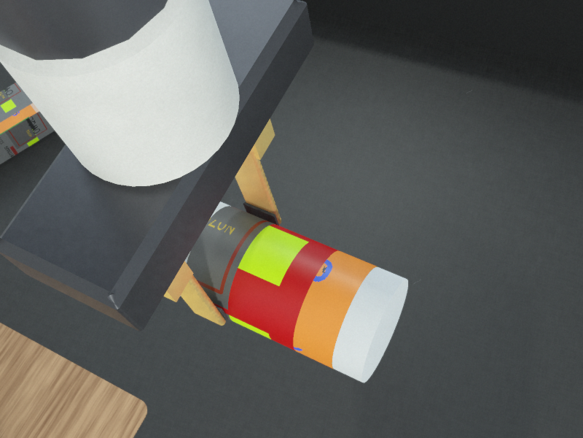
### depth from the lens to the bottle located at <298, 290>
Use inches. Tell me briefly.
Maybe 13.0 inches.

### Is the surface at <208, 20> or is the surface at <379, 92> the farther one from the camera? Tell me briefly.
Looks like the surface at <379, 92>.

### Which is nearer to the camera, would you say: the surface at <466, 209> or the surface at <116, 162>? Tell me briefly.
Closer: the surface at <116, 162>

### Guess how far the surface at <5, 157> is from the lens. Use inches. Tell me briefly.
Roughly 26.8 inches from the viewpoint.

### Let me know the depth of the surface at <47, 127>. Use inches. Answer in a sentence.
Its depth is about 27.1 inches.

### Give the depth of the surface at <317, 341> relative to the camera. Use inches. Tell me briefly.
12.9 inches.

